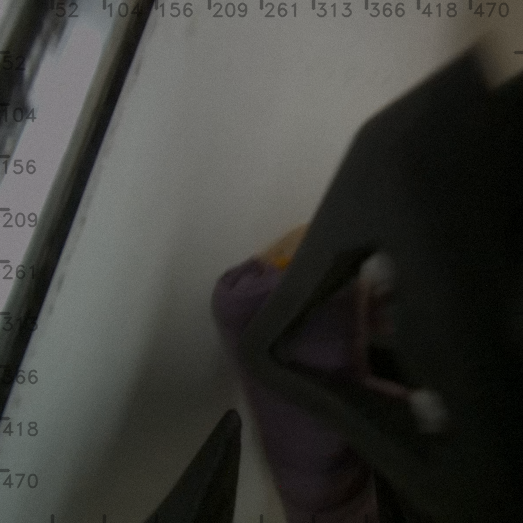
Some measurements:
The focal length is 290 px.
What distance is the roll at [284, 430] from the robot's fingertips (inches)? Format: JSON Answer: {"result_in": 0.4}
